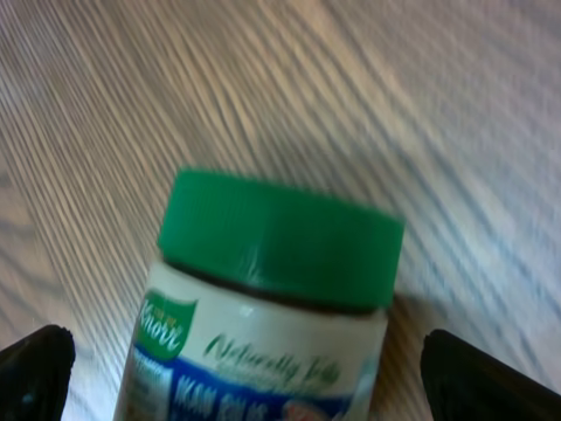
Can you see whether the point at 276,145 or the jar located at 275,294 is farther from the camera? The more distant is the point at 276,145.
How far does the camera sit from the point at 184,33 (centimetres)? Roughly 16.1 cm.
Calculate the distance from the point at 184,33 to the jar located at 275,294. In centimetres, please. It's about 12.9 cm.
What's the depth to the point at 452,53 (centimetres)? I'd estimate 14.0 cm.
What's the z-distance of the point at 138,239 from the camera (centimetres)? Approximately 15.7 cm.
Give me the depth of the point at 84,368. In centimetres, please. The depth is 15.6 cm.
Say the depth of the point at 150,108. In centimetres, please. Depth: 16.1 cm.
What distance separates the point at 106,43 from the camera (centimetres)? The depth is 16.8 cm.
